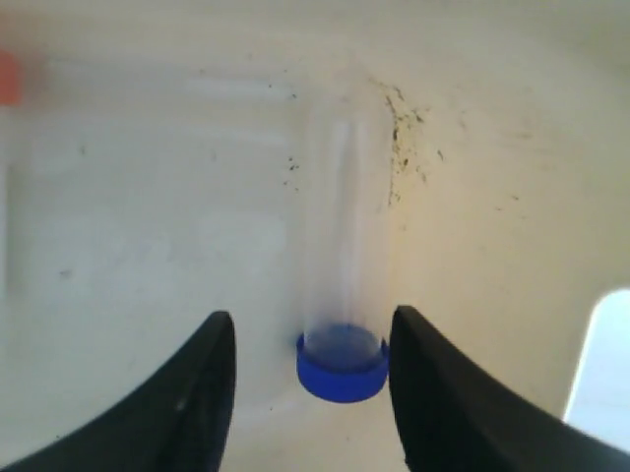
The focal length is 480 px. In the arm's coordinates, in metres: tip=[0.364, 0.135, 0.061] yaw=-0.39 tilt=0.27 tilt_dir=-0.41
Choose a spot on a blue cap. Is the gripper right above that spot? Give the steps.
Blue cap: pixel (333, 385)
Going straight down, the gripper lands at: (267, 249)
Error right in the image: about 0.017 m
Error up in the image: about -0.043 m
Image right, in the arm's axes = (cos(yaw), sin(yaw)) = (cos(-0.39), sin(-0.39)) = (0.925, -0.380)
Image up, in the arm's axes = (-sin(yaw), cos(yaw)) = (0.380, 0.925)
Move = error right * image right + error up * image up = 0.017 * (0.925, -0.380) + (-0.043) * (0.380, 0.925) = (-0.001, -0.046) m
Goal = tip + move = (0.364, 0.135) + (-0.001, -0.046) = (0.363, 0.089) m
Distance to move = sqrt((-0.001)^2 + (-0.046)^2) = 0.046 m
Lined up (within 0.02 m)? 0.046 >= 0.02, so no
